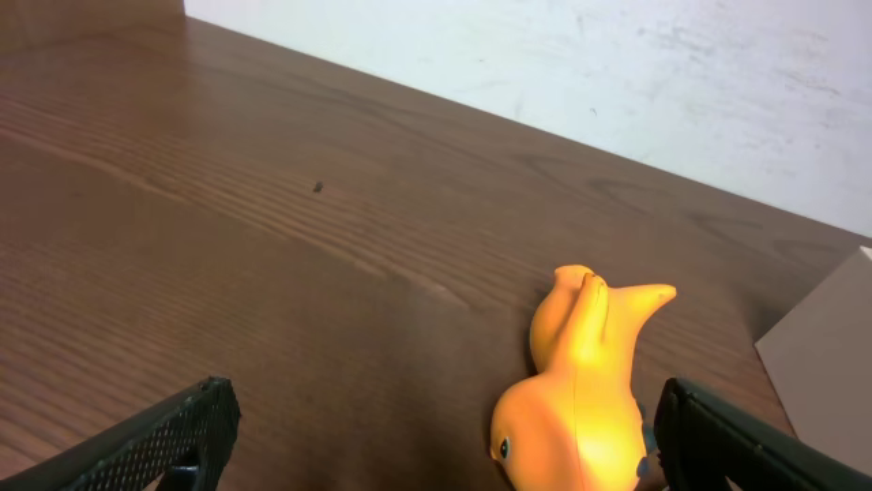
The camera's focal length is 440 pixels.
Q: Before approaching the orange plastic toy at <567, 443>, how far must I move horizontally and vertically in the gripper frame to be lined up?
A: In the end effector's frame, pointing the fingers straight at the orange plastic toy at <567, 443> calls for a shift of 0.054 m to the right and 0.083 m down.
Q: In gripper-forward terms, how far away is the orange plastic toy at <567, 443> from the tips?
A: Projected onto the approach axis, the distance from the fingertips to the orange plastic toy at <567, 443> comes to 0.059 m.
